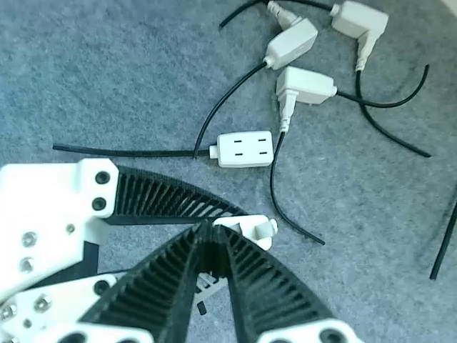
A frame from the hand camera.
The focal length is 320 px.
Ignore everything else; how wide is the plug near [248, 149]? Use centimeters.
3.1 cm.
